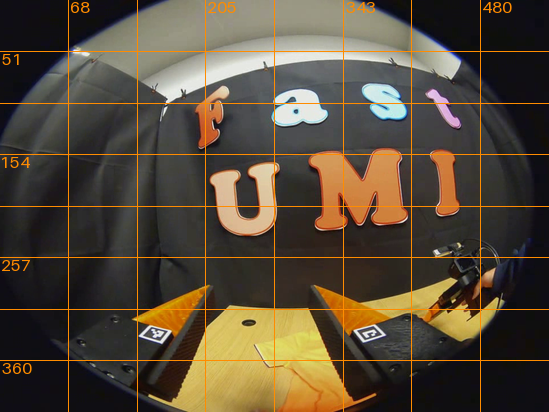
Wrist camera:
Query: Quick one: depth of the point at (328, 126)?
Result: 68.1 centimeters
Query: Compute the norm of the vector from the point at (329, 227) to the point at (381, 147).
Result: 42.9 centimeters
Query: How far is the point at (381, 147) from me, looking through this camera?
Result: 62.0 centimeters
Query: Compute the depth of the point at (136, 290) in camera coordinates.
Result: 57.3 centimeters
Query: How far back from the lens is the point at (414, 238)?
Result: 57.9 centimeters
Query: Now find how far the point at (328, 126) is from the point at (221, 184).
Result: 55.7 centimeters
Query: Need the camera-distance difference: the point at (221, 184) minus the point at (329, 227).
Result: 12.9 centimeters
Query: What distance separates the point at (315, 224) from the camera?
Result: 68.6 centimeters
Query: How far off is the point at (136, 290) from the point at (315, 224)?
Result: 86.3 centimeters
